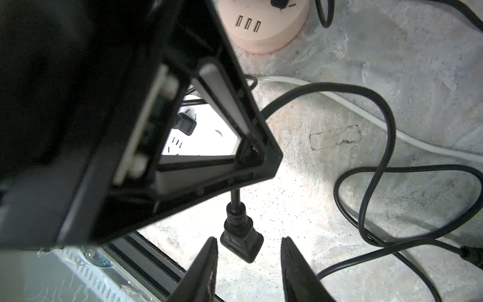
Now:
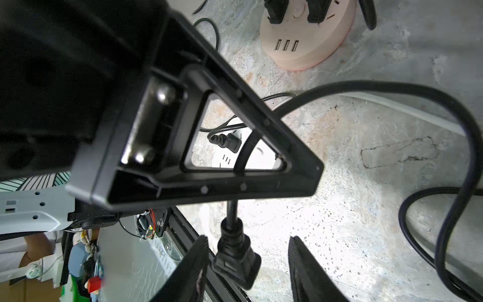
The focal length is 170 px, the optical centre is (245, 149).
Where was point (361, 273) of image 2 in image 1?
[306, 236]
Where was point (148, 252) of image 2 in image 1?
[55, 266]
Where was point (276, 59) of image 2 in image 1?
[236, 36]
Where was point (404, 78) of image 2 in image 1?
[343, 75]
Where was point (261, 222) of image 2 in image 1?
[217, 207]
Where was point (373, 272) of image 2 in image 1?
[315, 234]
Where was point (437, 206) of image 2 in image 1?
[358, 178]
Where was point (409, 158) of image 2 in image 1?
[343, 141]
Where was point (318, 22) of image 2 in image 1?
[280, 7]
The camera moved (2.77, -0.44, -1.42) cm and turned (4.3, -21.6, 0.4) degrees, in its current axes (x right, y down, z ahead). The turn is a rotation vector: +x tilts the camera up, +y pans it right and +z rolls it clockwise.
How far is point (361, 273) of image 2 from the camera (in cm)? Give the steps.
Same point in image 1: (306, 236)
Lens distortion: small, but non-square pixels can throw off triangulation
Depth by eye ≈ 17.0 cm
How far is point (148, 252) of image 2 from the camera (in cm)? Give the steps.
Same point in image 1: (55, 266)
Lens distortion: small, but non-square pixels can throw off triangulation
Depth by eye ≈ 41.8 cm
